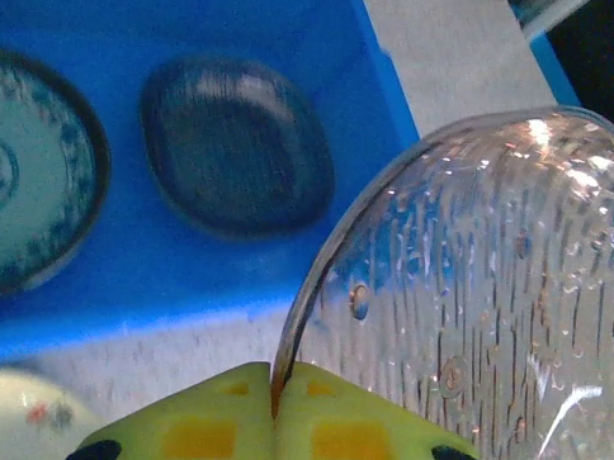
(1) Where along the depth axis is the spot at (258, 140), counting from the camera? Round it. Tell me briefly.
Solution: Roughly 37 centimetres.
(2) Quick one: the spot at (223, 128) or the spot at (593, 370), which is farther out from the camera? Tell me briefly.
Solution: That's the spot at (223, 128).
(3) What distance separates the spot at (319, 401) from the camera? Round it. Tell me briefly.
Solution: The spot at (319, 401) sits about 8 centimetres away.
